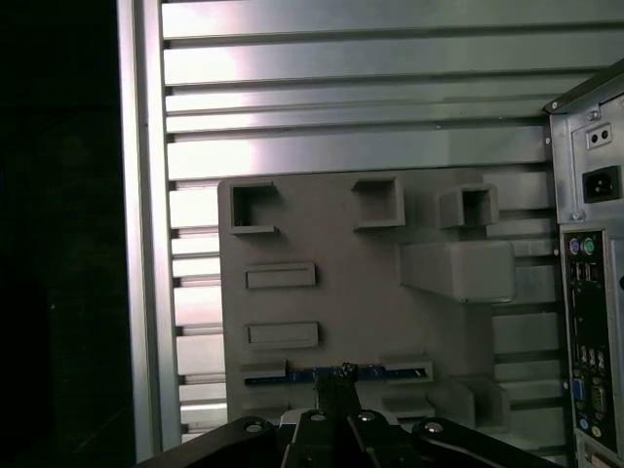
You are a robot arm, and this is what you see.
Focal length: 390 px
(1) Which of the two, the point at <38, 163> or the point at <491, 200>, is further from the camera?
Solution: the point at <38, 163>
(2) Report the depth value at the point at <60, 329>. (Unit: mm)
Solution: ~1122 mm
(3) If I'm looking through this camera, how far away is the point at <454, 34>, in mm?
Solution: ~326 mm
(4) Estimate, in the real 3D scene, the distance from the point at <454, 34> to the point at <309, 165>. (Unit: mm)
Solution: ~168 mm
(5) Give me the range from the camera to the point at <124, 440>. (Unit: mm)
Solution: ~1114 mm
